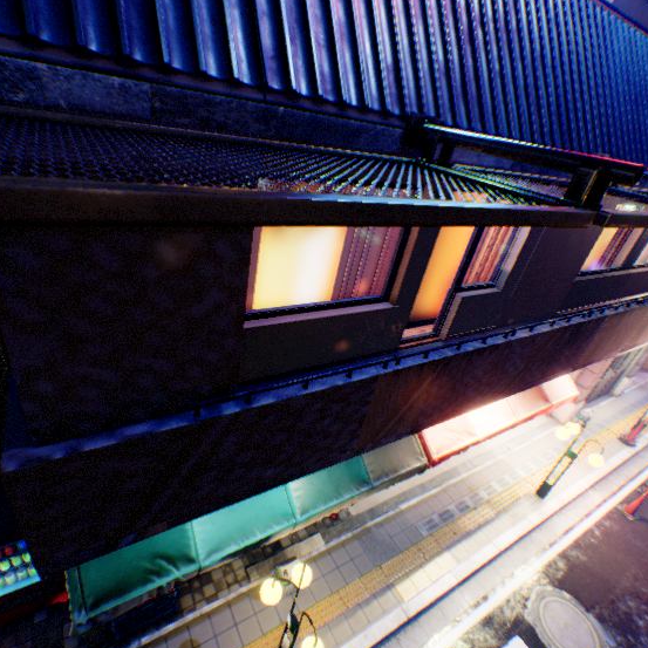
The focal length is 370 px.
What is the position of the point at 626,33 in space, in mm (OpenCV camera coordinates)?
(3455, -3335, 4502)

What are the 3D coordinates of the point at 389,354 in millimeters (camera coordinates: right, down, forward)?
(1006, 475, 5896)

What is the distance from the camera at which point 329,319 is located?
4.80 meters

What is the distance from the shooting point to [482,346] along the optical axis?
4.49 metres

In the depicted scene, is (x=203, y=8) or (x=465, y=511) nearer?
(x=203, y=8)

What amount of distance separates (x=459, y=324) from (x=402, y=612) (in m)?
5.28

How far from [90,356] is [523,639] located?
29.5ft

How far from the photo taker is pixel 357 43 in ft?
7.35

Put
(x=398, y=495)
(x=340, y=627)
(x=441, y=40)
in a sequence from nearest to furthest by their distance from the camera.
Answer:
(x=441, y=40)
(x=340, y=627)
(x=398, y=495)

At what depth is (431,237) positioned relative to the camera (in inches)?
199

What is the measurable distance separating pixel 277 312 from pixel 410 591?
246 inches

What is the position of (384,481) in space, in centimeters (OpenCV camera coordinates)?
(93, 243, 585)

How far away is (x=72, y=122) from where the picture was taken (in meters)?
1.42

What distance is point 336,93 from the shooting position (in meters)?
2.16

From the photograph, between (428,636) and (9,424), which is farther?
(428,636)

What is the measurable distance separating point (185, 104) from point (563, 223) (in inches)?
69.7

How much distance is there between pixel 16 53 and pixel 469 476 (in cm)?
1102

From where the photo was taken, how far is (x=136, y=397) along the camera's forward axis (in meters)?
2.41

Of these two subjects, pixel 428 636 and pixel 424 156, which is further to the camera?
pixel 428 636

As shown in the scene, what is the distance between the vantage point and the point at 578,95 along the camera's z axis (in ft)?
12.4

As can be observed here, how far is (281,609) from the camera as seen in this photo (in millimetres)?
6416

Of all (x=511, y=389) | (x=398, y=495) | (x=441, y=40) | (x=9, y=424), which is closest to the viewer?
(x=9, y=424)

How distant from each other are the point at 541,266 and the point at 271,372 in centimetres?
551
